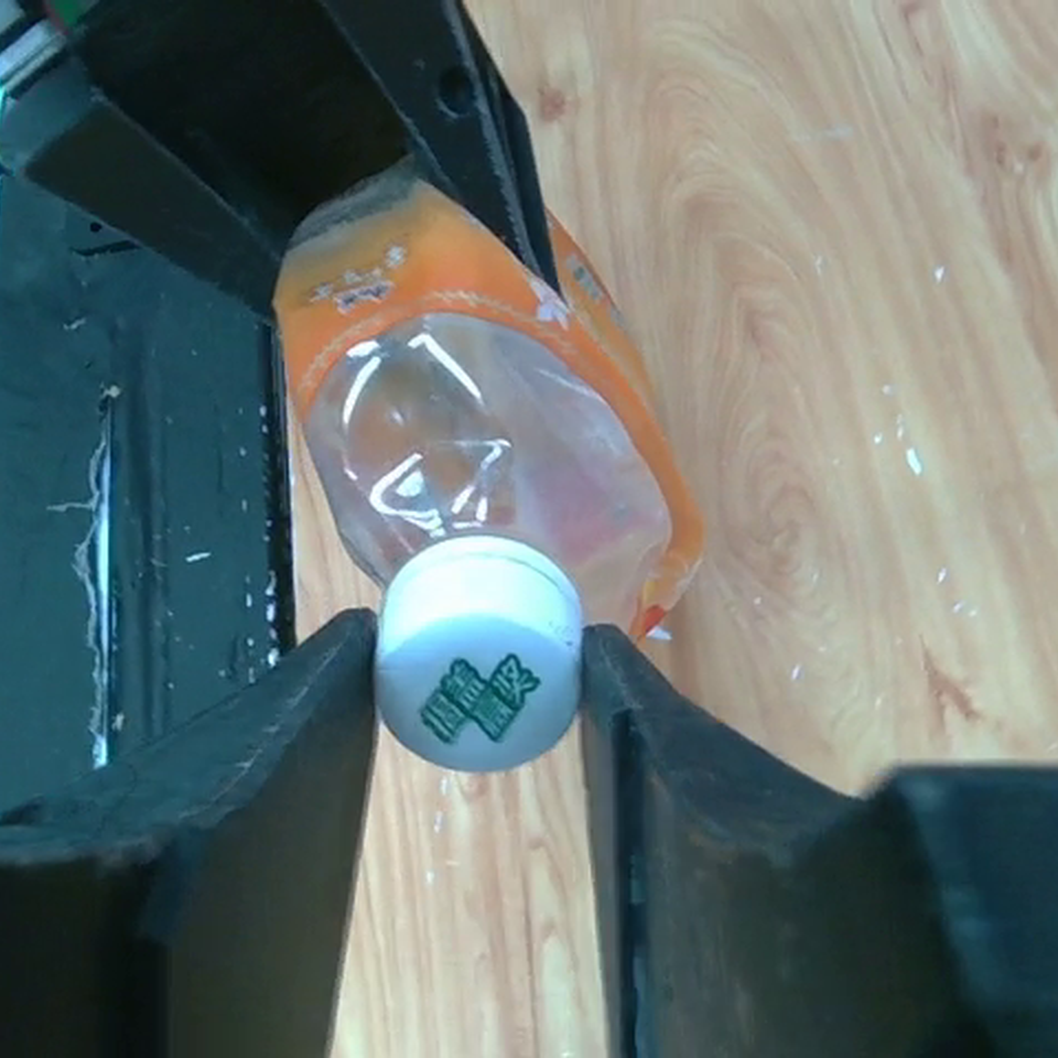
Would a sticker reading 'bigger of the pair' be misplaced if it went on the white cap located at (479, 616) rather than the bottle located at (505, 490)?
yes

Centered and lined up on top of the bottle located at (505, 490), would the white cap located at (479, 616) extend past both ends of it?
no

